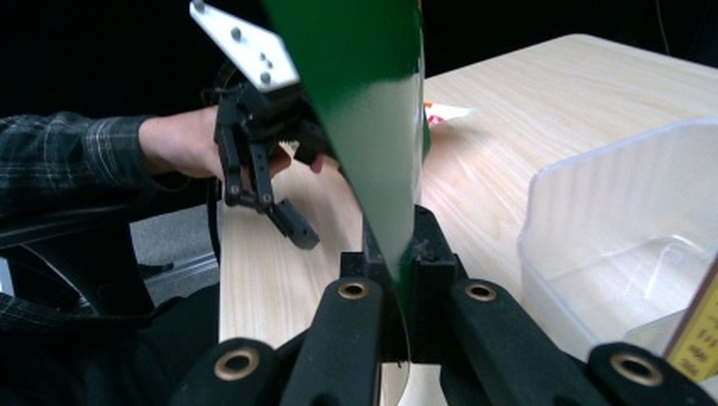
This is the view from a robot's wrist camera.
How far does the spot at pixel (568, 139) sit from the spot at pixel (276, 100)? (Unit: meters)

About 0.31 meters

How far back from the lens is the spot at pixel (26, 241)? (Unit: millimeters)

About 373 millimeters

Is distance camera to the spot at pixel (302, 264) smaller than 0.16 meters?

No

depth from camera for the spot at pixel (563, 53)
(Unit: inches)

About 22 inches

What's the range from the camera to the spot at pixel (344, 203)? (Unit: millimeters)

About 379 millimeters

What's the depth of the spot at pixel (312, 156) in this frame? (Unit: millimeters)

About 323 millimeters

